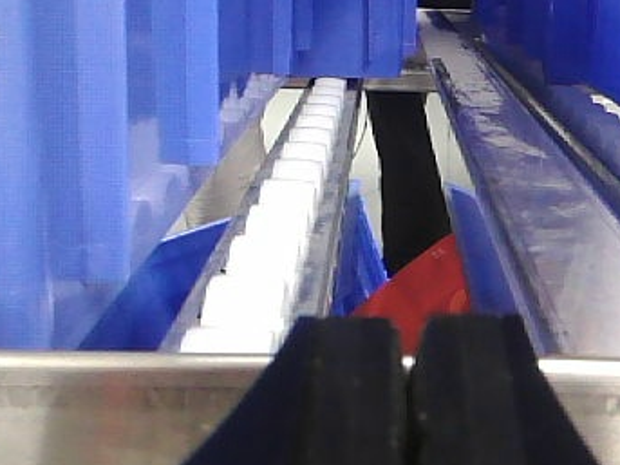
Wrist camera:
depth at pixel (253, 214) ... 332 mm
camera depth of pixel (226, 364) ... 189 mm
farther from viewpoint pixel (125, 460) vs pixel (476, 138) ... Pixel (476, 138)
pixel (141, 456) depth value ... 196 mm
